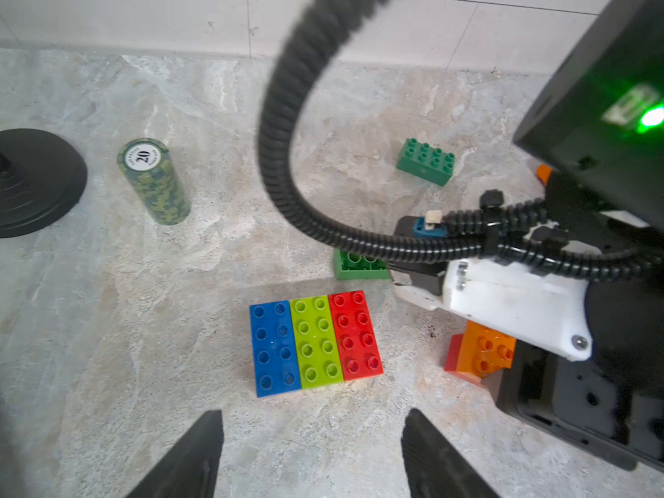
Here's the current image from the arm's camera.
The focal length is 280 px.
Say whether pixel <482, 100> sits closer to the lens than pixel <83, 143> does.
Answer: No.
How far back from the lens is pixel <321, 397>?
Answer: 8.8in.
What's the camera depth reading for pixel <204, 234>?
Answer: 10.5in.
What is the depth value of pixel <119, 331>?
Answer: 8.5in.
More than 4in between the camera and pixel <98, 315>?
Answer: Yes.
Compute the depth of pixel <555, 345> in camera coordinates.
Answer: 5.4in.
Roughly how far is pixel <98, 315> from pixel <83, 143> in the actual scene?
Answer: 7.4in.
